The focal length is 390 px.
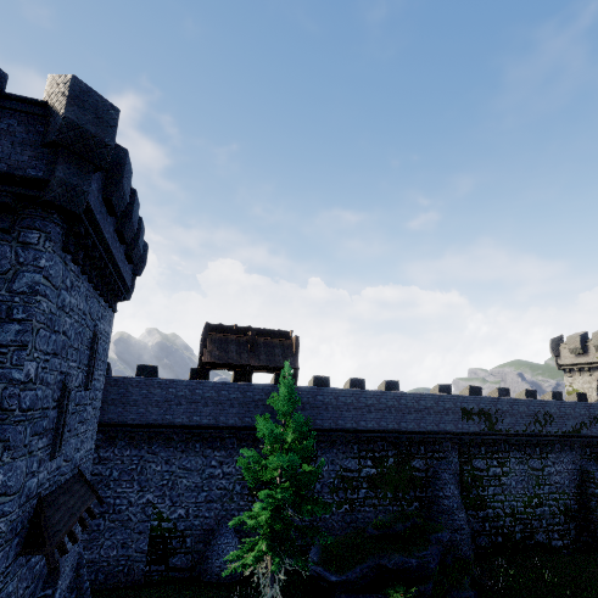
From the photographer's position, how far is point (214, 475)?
2228cm

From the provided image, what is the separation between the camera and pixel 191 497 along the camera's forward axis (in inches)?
853

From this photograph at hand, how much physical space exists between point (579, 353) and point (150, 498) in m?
39.8

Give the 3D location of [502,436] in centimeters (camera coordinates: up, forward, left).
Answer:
(-1011, 2799, -1482)

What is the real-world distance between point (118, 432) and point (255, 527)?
11101mm

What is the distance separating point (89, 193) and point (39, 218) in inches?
52.6

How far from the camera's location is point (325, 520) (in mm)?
23417

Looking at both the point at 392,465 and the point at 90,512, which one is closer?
the point at 90,512

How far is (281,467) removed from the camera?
1514 centimetres

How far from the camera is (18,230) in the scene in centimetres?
952

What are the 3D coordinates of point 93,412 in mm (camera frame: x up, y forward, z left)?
(-4776, 16107, 8587)

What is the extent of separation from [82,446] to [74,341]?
505 centimetres

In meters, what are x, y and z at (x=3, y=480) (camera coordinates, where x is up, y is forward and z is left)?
(-3.99, 8.37, 6.46)

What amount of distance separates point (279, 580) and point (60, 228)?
807 inches

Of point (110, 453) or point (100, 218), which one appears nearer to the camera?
point (100, 218)

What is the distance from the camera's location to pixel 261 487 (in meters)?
22.8

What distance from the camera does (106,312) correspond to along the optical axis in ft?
55.0

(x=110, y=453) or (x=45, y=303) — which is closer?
(x=45, y=303)

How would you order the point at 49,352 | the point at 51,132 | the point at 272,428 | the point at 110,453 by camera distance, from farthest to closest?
the point at 110,453, the point at 272,428, the point at 49,352, the point at 51,132

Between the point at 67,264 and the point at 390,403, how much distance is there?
21.1 m

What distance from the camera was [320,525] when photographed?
23268 millimetres

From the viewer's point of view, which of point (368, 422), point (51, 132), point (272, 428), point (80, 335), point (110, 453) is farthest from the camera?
point (368, 422)

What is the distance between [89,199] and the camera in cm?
1072
